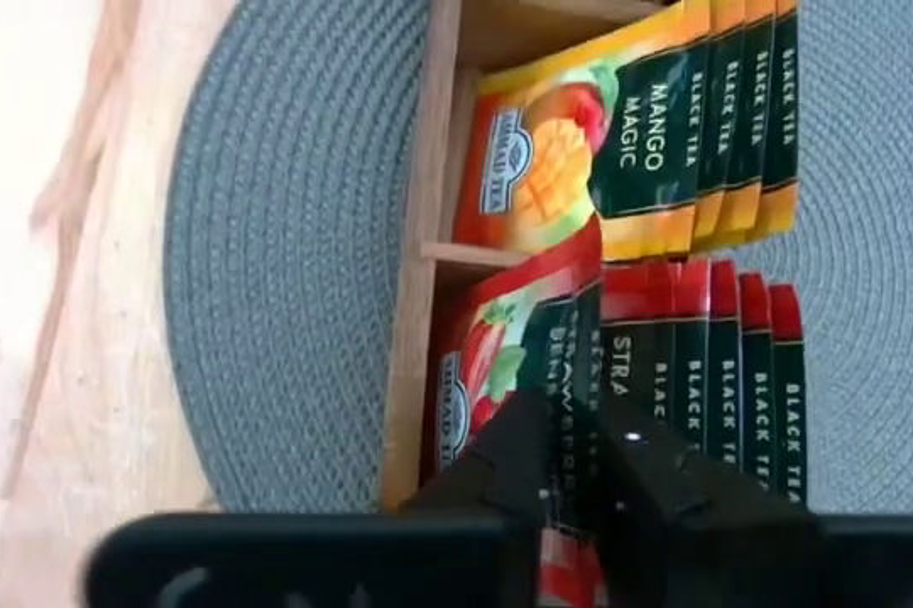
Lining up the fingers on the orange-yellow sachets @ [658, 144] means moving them 0.021 metres to the right and 0.047 metres up.
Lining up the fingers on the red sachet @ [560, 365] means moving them 0.002 metres to the left and 0.011 metres up.
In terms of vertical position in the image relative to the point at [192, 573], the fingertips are further up.
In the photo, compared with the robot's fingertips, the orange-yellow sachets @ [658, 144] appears higher.
